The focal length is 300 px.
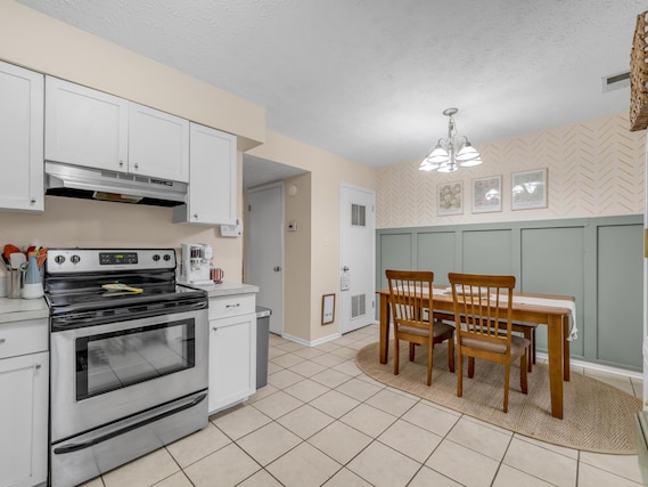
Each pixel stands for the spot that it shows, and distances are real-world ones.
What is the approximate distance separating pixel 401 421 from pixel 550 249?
8.62ft

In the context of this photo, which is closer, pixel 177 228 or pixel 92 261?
pixel 92 261

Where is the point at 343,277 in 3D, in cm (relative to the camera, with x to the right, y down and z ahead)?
(27, 49, 432)

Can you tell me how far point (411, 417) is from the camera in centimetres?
220

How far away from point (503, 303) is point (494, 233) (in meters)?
1.50

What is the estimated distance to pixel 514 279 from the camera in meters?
2.16

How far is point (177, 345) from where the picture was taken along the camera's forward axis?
1927 mm

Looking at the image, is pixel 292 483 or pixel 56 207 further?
pixel 56 207

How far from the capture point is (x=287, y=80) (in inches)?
95.8

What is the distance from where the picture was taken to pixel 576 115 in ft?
10.1

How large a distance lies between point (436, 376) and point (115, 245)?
298 centimetres

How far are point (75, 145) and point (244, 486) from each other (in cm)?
218

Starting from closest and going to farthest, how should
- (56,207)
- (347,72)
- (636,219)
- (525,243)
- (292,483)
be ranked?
(292,483) → (56,207) → (347,72) → (636,219) → (525,243)

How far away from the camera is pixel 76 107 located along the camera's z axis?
1.82 metres

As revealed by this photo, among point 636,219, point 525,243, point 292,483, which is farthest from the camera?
point 525,243

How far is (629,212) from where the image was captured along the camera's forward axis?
2984 millimetres

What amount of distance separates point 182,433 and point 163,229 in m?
1.48

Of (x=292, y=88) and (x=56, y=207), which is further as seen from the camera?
(x=292, y=88)

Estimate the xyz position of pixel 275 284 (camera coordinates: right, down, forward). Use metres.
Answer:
(-0.71, 0.59, 4.31)

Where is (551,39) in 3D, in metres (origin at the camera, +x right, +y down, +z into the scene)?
(1.47, -1.32, 1.96)

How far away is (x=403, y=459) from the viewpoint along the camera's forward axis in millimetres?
1769

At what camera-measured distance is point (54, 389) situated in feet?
4.81

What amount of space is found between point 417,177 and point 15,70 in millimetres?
4182
